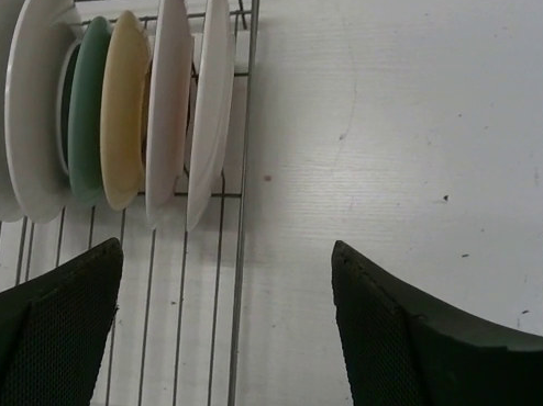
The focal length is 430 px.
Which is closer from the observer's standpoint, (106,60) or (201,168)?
(201,168)

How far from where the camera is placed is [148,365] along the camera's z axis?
37.6 centimetres

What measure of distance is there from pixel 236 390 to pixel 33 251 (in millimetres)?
239

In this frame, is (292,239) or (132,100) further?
(292,239)

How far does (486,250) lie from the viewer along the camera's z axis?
35.1 centimetres

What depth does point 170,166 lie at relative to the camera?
28.1 cm

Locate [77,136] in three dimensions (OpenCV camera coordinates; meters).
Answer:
(-0.125, -0.043, 0.268)

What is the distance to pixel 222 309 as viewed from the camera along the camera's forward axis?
37.4 centimetres

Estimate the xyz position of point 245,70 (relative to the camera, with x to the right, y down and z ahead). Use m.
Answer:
(-0.025, -0.125, 0.407)

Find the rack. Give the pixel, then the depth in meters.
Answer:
[240, 262], 0.371 meters

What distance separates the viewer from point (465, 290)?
0.349 meters

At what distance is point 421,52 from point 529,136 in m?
0.113

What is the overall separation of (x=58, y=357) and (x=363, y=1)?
39.7cm

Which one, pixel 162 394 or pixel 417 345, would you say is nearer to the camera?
pixel 417 345

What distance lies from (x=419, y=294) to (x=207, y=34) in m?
0.193

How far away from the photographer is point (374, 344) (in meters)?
0.102

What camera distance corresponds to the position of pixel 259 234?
0.380 meters

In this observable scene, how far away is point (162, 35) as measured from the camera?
0.231m
